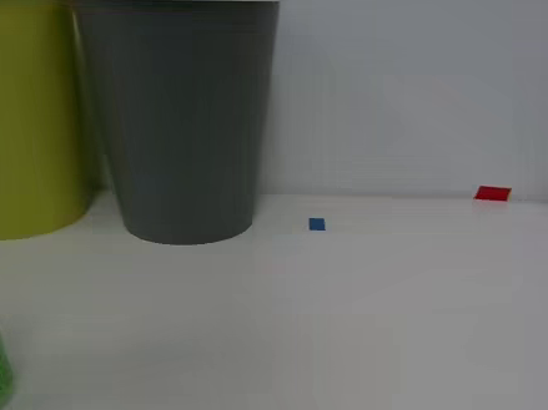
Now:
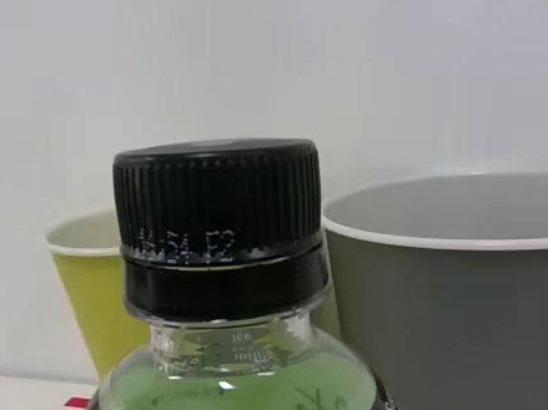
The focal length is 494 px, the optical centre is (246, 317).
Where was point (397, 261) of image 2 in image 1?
[105, 11]
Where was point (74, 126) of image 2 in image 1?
out of view
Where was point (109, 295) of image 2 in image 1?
out of view
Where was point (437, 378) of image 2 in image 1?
[138, 96]
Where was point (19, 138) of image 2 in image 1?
out of view
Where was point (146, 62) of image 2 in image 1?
out of view
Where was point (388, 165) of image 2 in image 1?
out of view
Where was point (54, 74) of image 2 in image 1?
out of view
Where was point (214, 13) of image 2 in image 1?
out of view
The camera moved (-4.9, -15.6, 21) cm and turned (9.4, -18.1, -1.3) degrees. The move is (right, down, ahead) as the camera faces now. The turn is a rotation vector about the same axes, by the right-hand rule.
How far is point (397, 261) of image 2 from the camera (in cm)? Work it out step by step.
Same point in image 1: (105, 11)
Lens distortion: too large to triangulate
Depth by eye ≈ 24.1 cm
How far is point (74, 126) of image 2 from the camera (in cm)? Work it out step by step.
Same point in image 1: out of view, so can't triangulate
Depth by eye ≈ 47.6 cm
